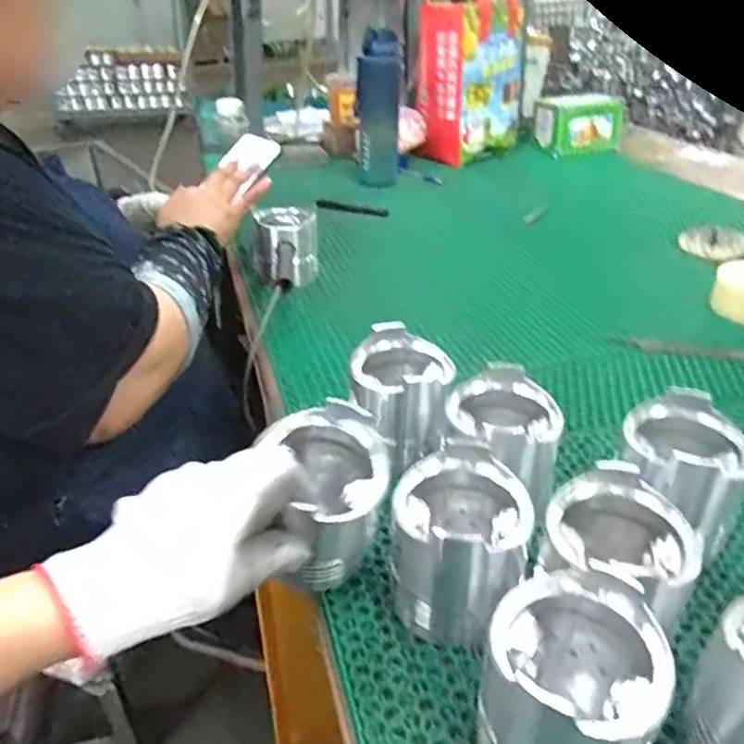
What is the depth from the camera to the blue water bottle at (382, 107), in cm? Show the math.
Edge pixels: (380, 28), (379, 188)
Real size across the view ≈ 30.5 cm
Size in pixels = √((380 - 379)² + (188 - 28)²) = 160 px
Focal length ≈ 640 px
Depth = focal length · real size / size in pixels = 640 · 30.5 / 160 = 122.0 cm
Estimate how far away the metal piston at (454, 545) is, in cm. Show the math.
Edge pixels: (464, 442), (466, 649)
Real size across the view ≈ 13.3 cm
Size in pixels = √((466 - 464)² + (649 - 442)²) = 207 px
Depth = focal length · real size / size in pixels = 640 · 13.3 / 207 = 41.1 cm
